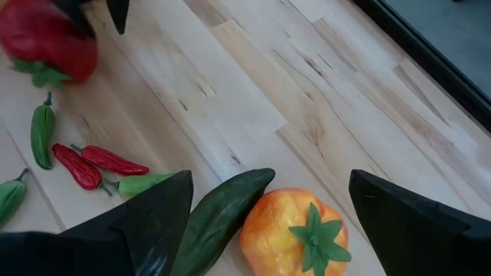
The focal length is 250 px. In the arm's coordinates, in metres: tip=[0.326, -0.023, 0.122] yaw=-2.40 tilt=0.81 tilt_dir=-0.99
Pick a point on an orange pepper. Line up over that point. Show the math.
Orange pepper: pixel (295, 229)
Spot straight below the gripper: (241, 215)
Gap right in the picture ≈ 0.030 m
Gap up in the picture ≈ -0.014 m
Picture right, in the arm's axes = (cos(yaw), sin(yaw)) = (cos(-2.40), sin(-2.40)) = (-0.737, -0.675)
Picture up, in the arm's axes = (-sin(yaw), cos(yaw)) = (0.675, -0.737)
Move = gap right × picture right + gap up × picture up = 0.030 × (-0.737, -0.675) + (-0.014) × (0.675, -0.737) = (-0.032, -0.010) m
New position = tip + move = (0.326, -0.023) + (-0.032, -0.010) = (0.294, -0.033) m
Distance to move = √((-0.032)² + (-0.010)²) = 0.034 m
Lined up before moving (within 0.02 m)? 0.034 ≥ 0.02, so no
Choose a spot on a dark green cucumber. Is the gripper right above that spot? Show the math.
Dark green cucumber: pixel (223, 215)
Spot straight below the gripper: (241, 215)
Gap right in the picture ≈ -0.016 m
Gap up in the picture ≈ 0.000 m
Picture right, in the arm's axes = (cos(yaw), sin(yaw)) = (cos(-2.40), sin(-2.40)) = (-0.737, -0.675)
Picture up, in the arm's axes = (-sin(yaw), cos(yaw)) = (0.675, -0.737)
Move = gap right × picture right + gap up × picture up = -0.016 × (-0.737, -0.675) + 0.000 × (0.675, -0.737) = (0.012, 0.011) m
New position = tip + move = (0.326, -0.023) + (0.012, 0.011) = (0.338, -0.012) m
Distance to move = √(0.012² + 0.011²) = 0.016 m
Lined up (within 0.02 m)? 0.016 < 0.02, so yes
